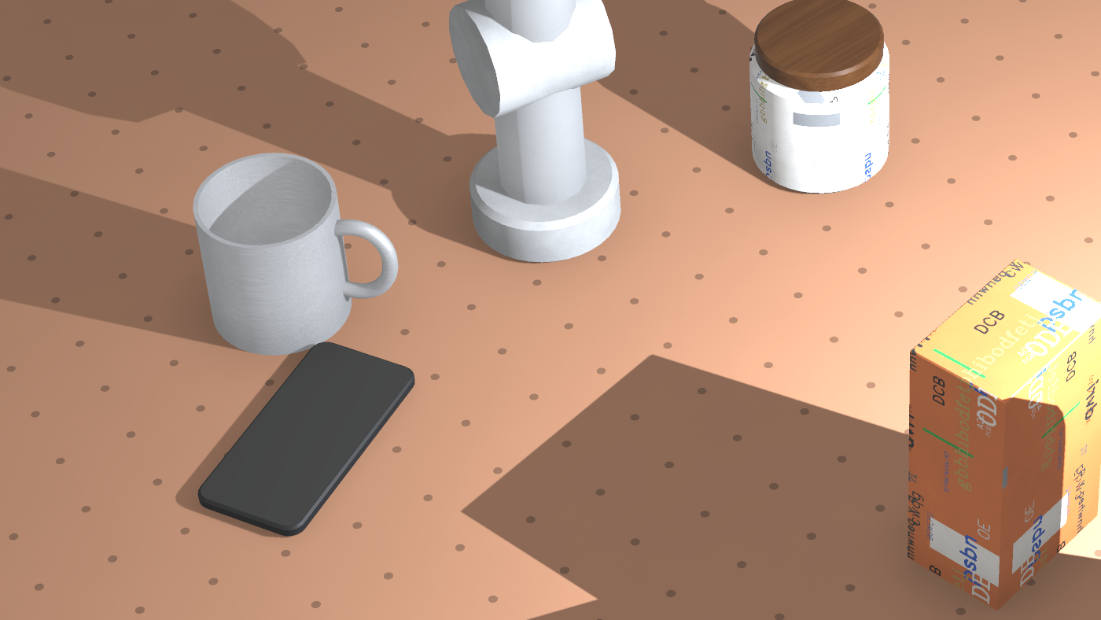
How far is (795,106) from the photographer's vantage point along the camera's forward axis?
216.1 cm

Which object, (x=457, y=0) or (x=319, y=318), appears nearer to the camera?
(x=319, y=318)

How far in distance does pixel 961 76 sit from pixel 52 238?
0.617 metres

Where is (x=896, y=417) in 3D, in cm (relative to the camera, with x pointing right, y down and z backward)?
(21.0, 6.5, -206.2)

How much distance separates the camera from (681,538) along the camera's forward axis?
2001 millimetres

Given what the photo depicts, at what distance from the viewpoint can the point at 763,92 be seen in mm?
2174

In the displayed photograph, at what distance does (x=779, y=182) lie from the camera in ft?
7.263

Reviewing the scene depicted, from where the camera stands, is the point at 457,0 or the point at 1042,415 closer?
the point at 1042,415

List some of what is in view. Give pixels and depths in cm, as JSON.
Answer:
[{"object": "phone", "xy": [306, 438], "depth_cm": 207.0}, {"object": "mug", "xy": [288, 274], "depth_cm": 209.3}]

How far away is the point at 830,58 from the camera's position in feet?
7.071

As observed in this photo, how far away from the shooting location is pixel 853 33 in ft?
7.126

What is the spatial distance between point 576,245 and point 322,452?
23.1 centimetres

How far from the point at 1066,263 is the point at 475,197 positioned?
378 millimetres

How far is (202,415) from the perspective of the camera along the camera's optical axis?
2.102 meters

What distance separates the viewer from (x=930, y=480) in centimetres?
191.8

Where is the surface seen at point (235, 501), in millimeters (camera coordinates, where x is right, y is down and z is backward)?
(-189, 115, -2035)

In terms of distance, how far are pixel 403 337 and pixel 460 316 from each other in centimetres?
4.0
